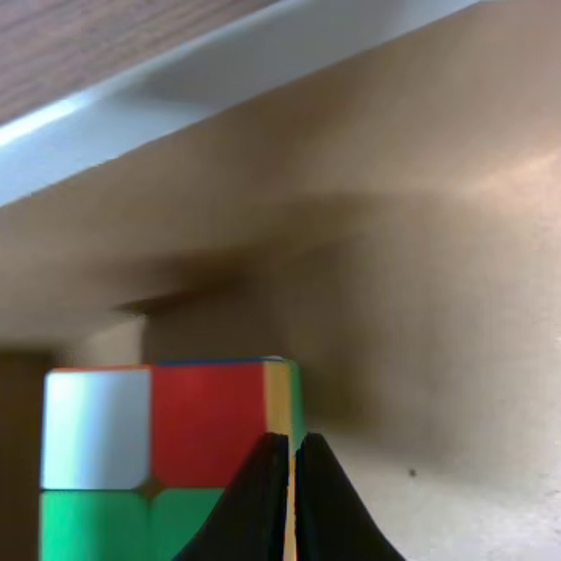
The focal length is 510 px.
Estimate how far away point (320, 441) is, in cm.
8.8
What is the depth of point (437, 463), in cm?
13.9
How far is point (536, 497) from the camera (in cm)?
13.3
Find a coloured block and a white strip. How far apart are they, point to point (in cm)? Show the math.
Coloured block: at (95, 521), depth ≈ 10.1 cm
White strip: at (299, 36), depth ≈ 6.2 cm
Gap in the image plane ≈ 8.8 cm
Depth gap = 10.1 - 6.2 = 3.9 cm
Total distance = sqrt(gap in the image plane^2 + depth gap^2) = sqrt(8.8^2 + 3.9^2) = 9.6 cm
